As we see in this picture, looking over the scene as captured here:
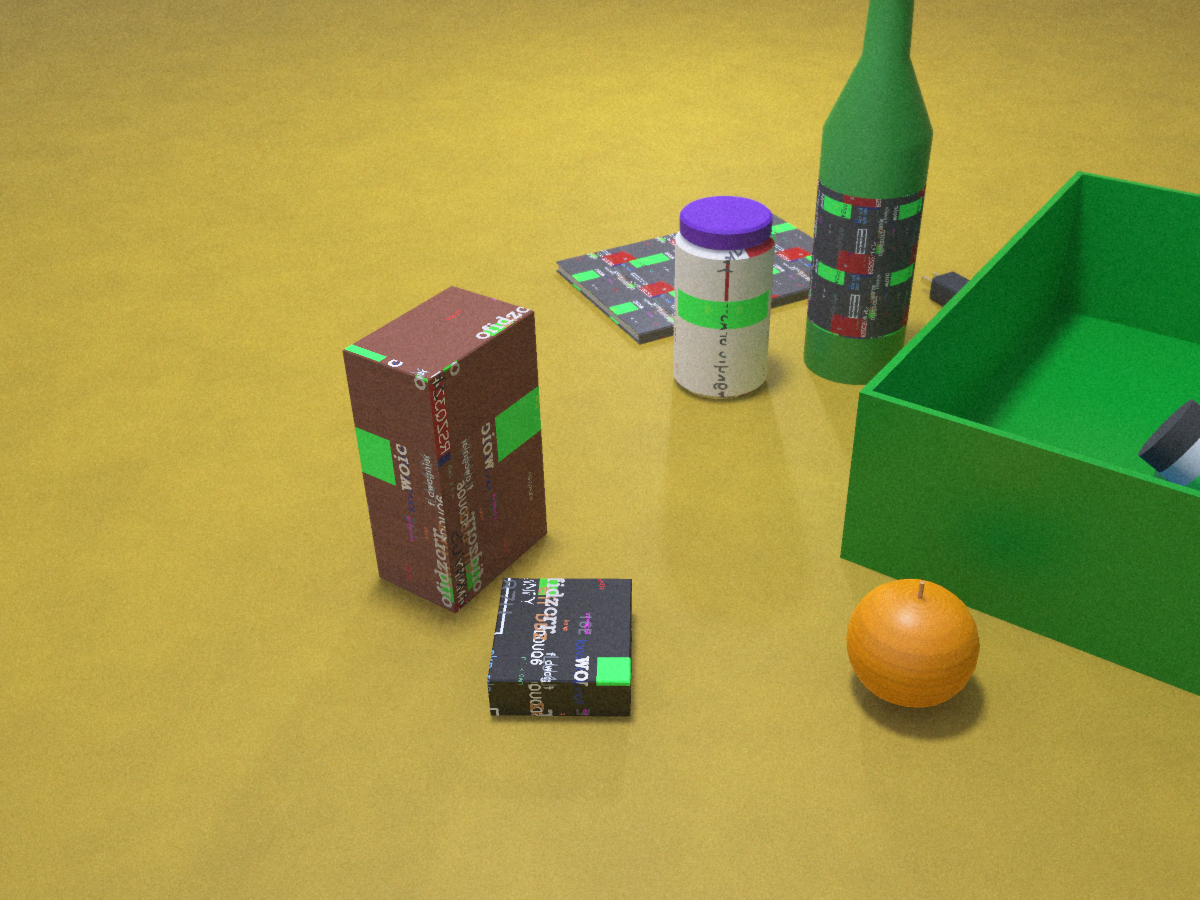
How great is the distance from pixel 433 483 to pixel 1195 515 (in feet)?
1.284

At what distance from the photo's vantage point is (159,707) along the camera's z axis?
2.125ft

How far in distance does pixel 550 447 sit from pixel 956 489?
0.298 m

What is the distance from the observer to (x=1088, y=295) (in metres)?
0.978

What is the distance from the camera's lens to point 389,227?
1176 mm

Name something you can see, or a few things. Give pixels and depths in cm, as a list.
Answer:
- jar (723,296): 84.3 cm

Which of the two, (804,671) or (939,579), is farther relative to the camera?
(939,579)

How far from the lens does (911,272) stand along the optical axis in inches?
34.49

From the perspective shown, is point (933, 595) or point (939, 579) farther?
point (939, 579)

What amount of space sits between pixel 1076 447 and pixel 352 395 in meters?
0.498

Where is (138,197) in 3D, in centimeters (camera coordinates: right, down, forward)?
(-48.5, -26.5, 125.6)

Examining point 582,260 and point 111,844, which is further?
point 582,260

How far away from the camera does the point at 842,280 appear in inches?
34.16

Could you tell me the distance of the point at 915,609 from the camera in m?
0.608

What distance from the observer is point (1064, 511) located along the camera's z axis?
0.633 meters

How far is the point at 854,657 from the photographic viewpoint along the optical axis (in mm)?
623

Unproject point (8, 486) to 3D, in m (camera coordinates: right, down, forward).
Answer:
(-0.408, 0.025, 0.823)

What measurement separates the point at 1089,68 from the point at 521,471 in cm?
119.3
